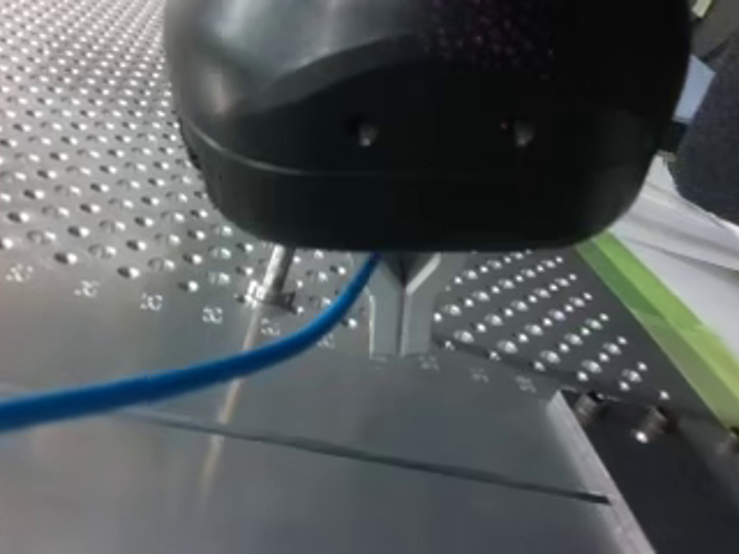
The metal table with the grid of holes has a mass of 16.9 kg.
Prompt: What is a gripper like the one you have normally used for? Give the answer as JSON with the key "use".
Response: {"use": "grasping and holding objects"}

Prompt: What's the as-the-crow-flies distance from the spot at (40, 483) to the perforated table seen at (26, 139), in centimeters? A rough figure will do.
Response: Approx. 19 centimetres.

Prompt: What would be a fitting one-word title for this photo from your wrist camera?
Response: Gripper

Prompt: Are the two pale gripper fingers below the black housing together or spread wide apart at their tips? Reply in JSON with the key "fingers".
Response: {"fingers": "together"}

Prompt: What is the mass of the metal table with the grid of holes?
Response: The table has a mass of 16.9 kg.

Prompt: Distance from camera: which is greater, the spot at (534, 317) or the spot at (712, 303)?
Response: The spot at (712, 303).

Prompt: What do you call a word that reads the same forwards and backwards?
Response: A palindrome

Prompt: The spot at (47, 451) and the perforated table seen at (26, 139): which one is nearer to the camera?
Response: The spot at (47, 451).

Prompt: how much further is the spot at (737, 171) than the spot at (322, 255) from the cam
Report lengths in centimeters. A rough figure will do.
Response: Approx. 49 centimetres.

